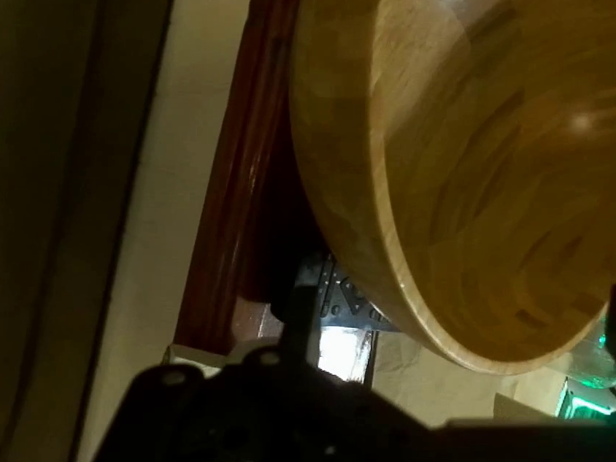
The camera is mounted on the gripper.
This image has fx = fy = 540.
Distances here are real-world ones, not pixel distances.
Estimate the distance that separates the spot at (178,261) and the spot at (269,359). 48.9cm
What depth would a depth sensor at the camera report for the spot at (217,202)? 31.3cm
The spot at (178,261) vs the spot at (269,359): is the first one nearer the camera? No
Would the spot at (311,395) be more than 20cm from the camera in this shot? No
